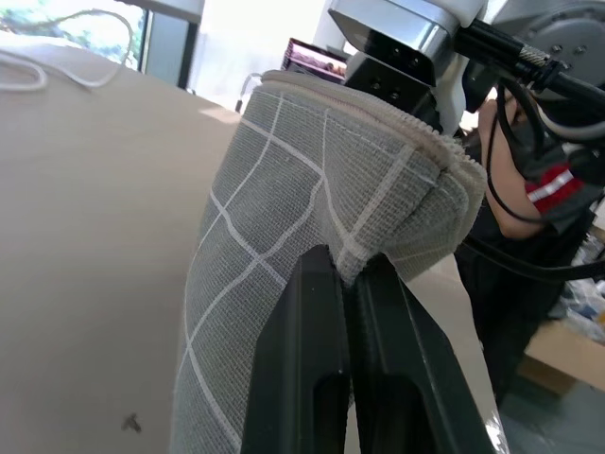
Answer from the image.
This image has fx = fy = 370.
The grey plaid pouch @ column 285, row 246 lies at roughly 104 mm from the camera.
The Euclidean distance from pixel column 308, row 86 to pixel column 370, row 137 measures 60 mm.
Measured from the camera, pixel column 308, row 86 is 130 mm away.
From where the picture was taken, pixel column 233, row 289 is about 112 mm away.
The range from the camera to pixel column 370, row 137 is 80 mm.
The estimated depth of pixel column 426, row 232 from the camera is 77 mm.
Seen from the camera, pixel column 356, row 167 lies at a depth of 82 mm.
